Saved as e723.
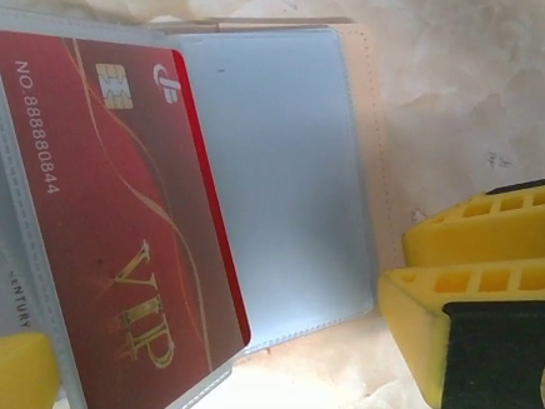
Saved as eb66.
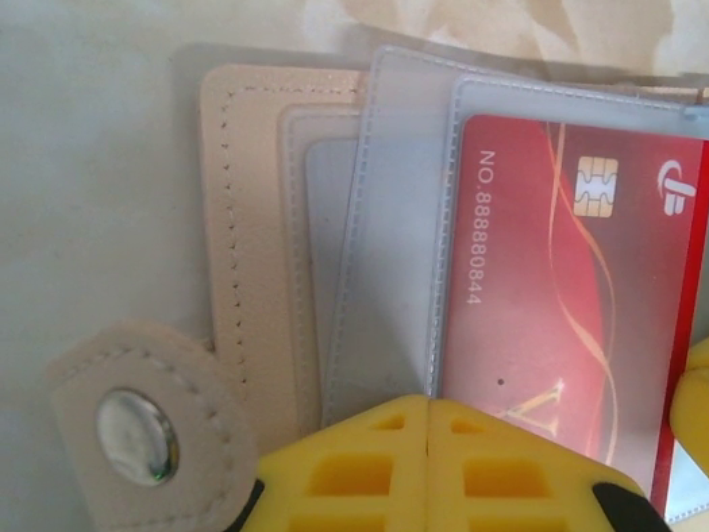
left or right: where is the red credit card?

right

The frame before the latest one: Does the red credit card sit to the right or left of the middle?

left

